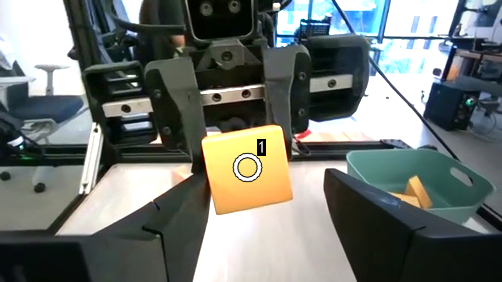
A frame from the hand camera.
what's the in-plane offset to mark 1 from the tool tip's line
1.1 cm left / 1.3 cm up

